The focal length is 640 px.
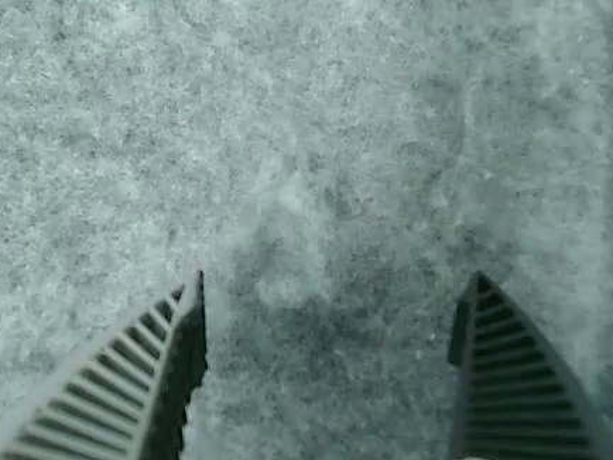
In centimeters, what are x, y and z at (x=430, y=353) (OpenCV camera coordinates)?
(2.9, 2.9, 15.3)

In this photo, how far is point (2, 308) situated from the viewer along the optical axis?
0.502ft

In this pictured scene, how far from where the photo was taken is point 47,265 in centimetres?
15.5

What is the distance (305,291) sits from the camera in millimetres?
155

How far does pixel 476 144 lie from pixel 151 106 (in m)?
0.083

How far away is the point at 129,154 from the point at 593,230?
0.116 metres

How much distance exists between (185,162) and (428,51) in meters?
0.069

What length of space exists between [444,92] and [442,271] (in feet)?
0.150

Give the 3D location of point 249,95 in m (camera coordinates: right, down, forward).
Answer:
(-0.015, -0.035, 0.163)

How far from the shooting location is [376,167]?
16.0 centimetres

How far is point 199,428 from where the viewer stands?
0.486 feet

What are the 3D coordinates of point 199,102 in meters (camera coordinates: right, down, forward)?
(-0.028, -0.033, 0.163)

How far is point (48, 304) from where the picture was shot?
0.153 m

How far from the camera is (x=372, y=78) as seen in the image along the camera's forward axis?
0.163 m

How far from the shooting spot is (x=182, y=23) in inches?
6.57

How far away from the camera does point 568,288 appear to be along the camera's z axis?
155 mm

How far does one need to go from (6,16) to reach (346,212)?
0.105 meters

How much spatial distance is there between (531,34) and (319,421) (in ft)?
0.362
